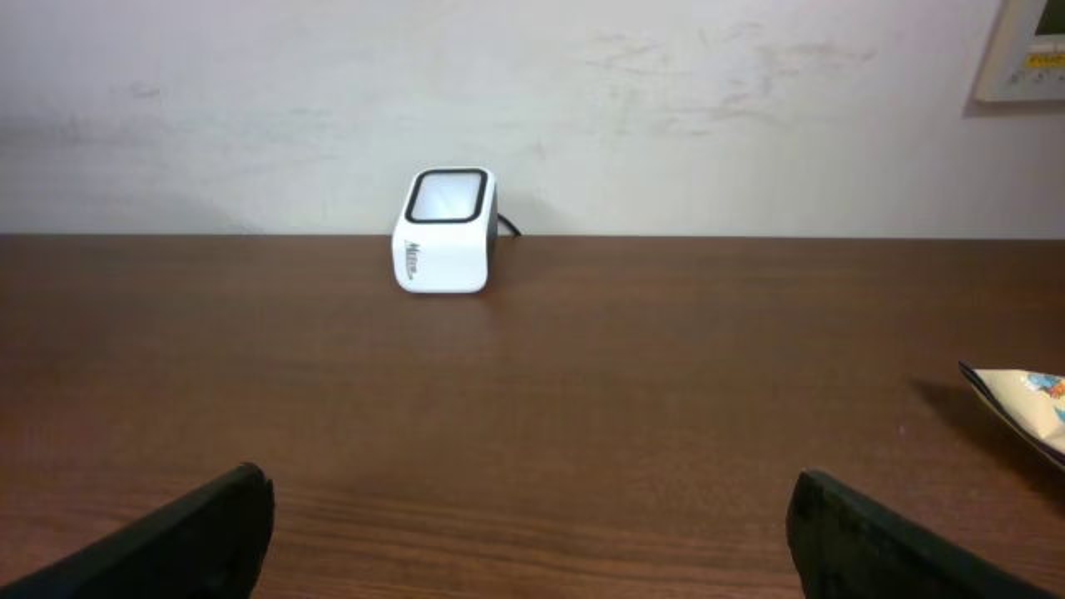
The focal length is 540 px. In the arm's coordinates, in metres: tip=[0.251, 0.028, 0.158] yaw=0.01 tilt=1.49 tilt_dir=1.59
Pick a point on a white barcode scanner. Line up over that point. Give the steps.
White barcode scanner: pixel (450, 217)
Going straight down, the gripper lands: below the picture
Error right in the picture ≈ -0.084 m
Error up in the picture ≈ 0.423 m
Picture right, in the arm's axes = (cos(yaw), sin(yaw)) = (cos(0.01), sin(0.01)) = (1.000, 0.010)
Picture up, in the arm's axes = (-sin(yaw), cos(yaw)) = (-0.010, 1.000)
Move = error right * picture right + error up * picture up = -0.084 * (1.000, 0.010) + 0.423 * (-0.010, 1.000) = (-0.088, 0.422) m
New position = tip + move = (0.251, 0.028) + (-0.088, 0.422) = (0.163, 0.450) m
Length of the move = sqrt((-0.088)^2 + 0.422^2) = 0.431 m
Lined up to begin with (within 0.02 m)? 0.431 >= 0.02, so no
